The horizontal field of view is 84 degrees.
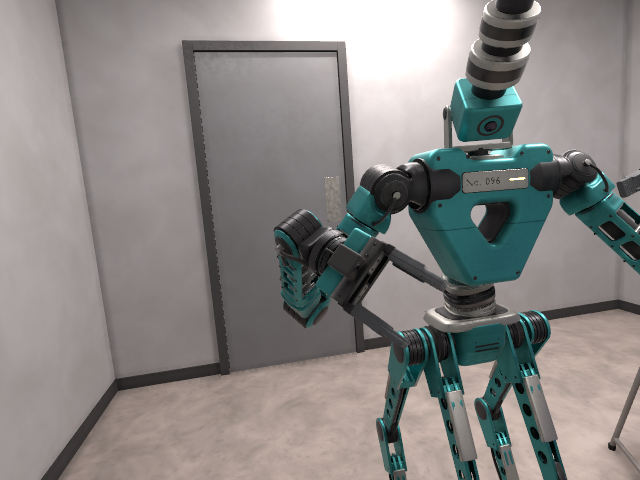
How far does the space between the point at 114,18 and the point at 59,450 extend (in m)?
2.262

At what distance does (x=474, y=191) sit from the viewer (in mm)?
737

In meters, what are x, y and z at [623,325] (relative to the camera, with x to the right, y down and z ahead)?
(2.271, 0.640, 2.664)

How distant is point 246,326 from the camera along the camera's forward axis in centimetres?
237.5

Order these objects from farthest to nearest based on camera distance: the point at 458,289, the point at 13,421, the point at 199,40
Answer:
1. the point at 199,40
2. the point at 13,421
3. the point at 458,289

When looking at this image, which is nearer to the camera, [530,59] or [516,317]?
[516,317]

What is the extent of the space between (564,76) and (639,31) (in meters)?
0.633

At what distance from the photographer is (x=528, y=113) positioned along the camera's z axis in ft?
8.642

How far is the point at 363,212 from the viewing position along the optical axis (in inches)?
28.10

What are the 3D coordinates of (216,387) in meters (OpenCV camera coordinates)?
(-0.645, 0.920, 2.220)

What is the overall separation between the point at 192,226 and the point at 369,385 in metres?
1.460

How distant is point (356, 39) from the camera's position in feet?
7.635

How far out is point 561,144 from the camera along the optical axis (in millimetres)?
2719

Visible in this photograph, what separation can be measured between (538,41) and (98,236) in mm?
3282

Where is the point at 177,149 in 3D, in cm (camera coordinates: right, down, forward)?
(-87.6, -55.6, 218.8)

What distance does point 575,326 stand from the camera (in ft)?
8.892

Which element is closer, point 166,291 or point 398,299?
point 166,291

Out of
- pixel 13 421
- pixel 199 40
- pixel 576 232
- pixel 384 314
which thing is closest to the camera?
pixel 13 421

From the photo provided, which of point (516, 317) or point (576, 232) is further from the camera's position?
point (576, 232)

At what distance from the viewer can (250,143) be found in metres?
2.250

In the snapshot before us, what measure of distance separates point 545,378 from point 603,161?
6.124 ft

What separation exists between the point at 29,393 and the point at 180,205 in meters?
1.189

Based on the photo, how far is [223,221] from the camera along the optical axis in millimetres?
2270
